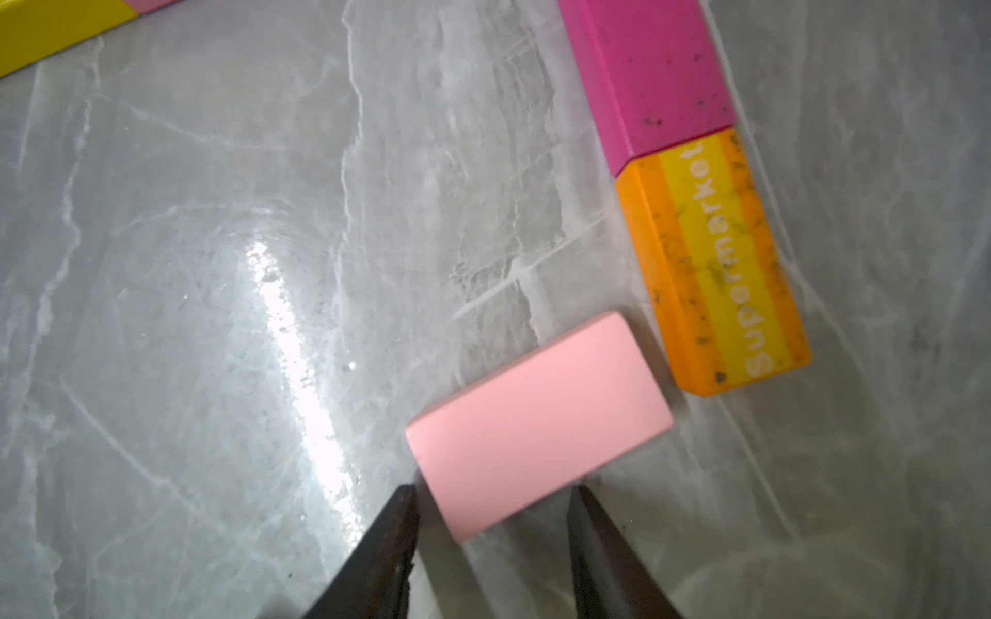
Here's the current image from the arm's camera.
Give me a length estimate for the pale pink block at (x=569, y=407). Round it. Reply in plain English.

I'd say 6 cm.

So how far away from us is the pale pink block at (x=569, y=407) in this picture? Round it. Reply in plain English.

Depth: 8 cm.

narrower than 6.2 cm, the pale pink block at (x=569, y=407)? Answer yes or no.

yes

